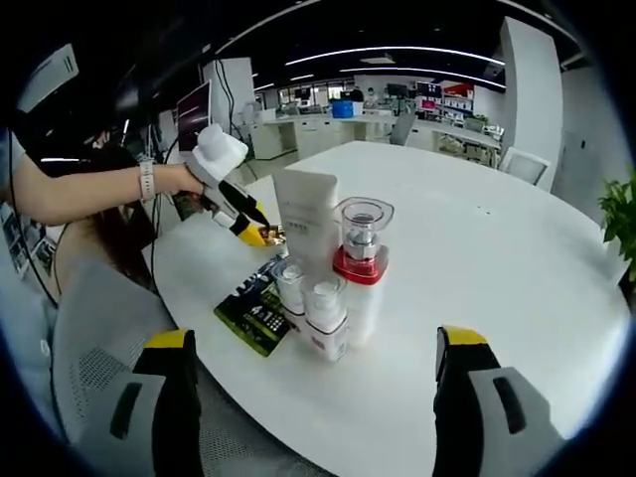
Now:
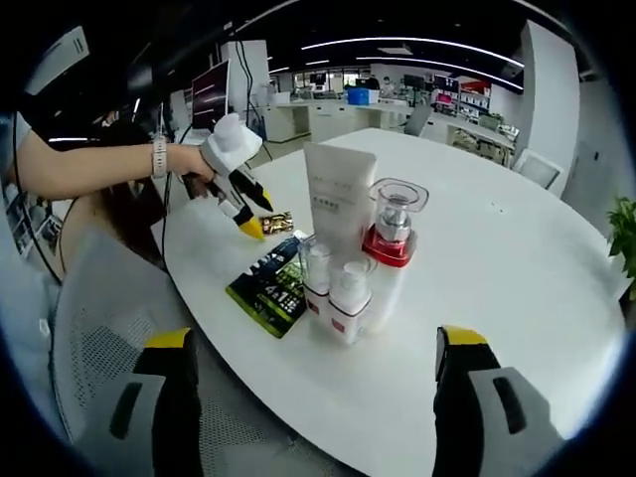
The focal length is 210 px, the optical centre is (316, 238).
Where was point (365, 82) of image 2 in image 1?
[349, 95]
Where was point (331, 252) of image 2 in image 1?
[303, 274]
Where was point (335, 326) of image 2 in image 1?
[316, 344]
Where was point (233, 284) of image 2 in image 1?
[220, 306]
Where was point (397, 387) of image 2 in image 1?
[385, 399]
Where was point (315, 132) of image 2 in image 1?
[302, 148]
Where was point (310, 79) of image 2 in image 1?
[295, 95]
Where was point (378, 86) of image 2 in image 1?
[362, 98]
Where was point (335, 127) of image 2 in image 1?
[321, 142]
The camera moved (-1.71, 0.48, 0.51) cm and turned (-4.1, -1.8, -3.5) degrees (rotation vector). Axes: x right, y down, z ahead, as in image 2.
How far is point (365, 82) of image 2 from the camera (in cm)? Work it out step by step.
In image 1: (349, 95)
Lens distortion: too large to triangulate
Depth ≈ 412.7 cm
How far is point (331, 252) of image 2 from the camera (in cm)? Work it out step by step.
In image 1: (303, 274)
Lens distortion: small
Corrected for the turn = (303, 274) rotated by (4.1, 1.8, 3.5) degrees = (308, 258)
Shift in x = 308 − 331 = -23 px
Pixels from centre = 308 − 316 = -8 px
Depth = (focal length × move right − pixels from centre × move ahead) / shift = (210 × (-1.71) − (-8) × 0.51) / (-23) = (-359.1 − (-4.08)) / (-23) = -355.02 / (-23) = 15.4 cm
